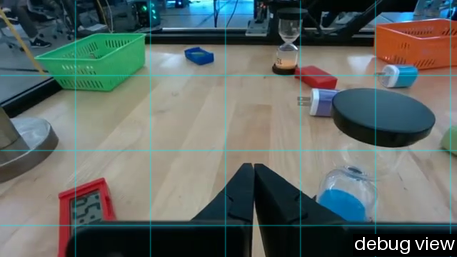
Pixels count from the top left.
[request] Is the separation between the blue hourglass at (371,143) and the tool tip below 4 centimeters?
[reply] Nope
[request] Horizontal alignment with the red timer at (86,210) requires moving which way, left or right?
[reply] Left
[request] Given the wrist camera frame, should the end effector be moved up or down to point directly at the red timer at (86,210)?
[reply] Down
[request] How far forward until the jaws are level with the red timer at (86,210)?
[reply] Approximately 4.7 centimeters
